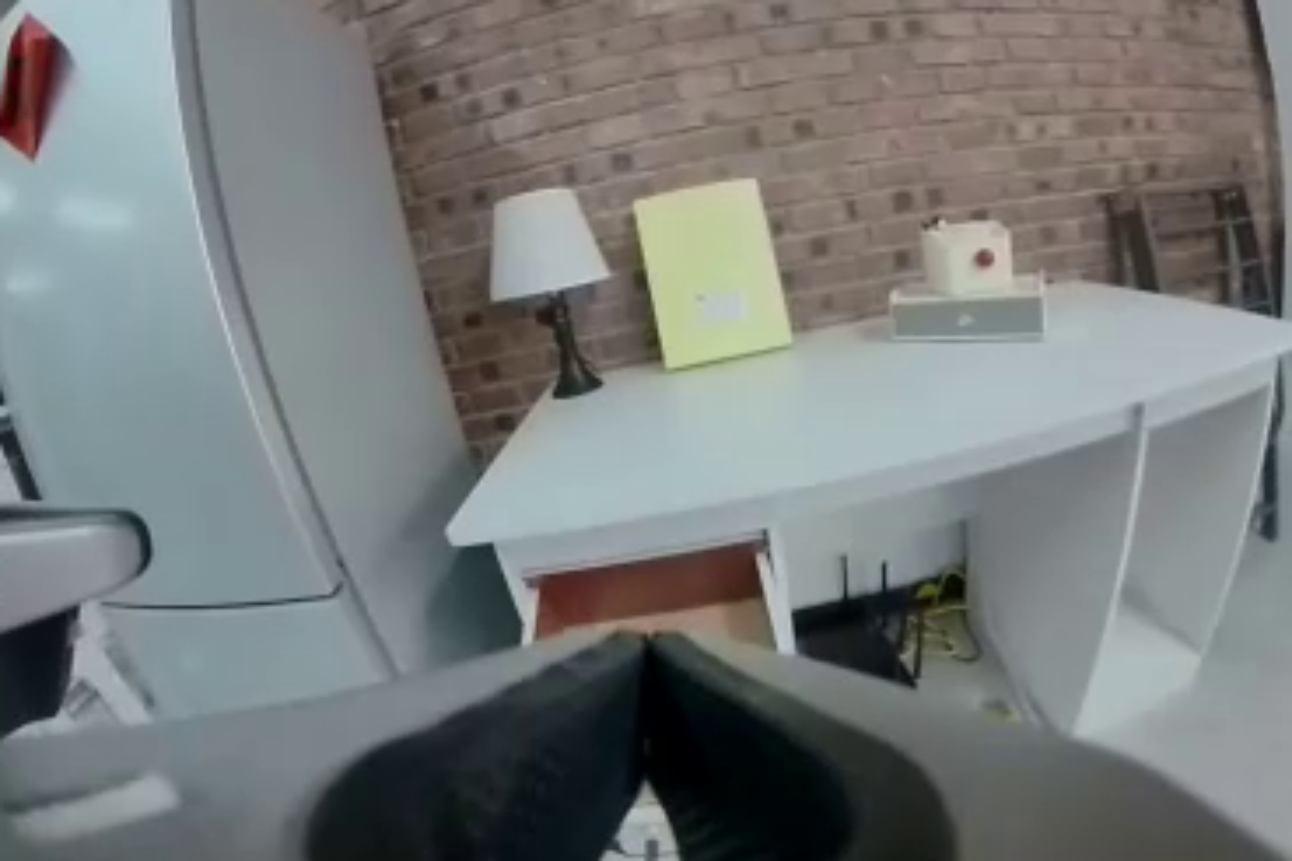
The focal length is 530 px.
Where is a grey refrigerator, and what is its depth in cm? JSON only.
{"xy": [197, 320], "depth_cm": 45.2}
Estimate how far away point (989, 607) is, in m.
1.020
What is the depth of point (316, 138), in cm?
67.6
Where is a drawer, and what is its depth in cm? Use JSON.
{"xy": [656, 600], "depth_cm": 66.7}
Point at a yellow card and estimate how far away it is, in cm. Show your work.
Position in the image: (709, 274)
Edges: (649, 286), (776, 259)
Size in the image = √((776 - 649)² + (286 - 259)²) = 130 px
Physical size ≈ 24.1 cm
Depth = focal length × physical size / size in the image = 530 × 24.1 / 130 = 98.3 cm
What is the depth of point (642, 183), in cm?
100.8
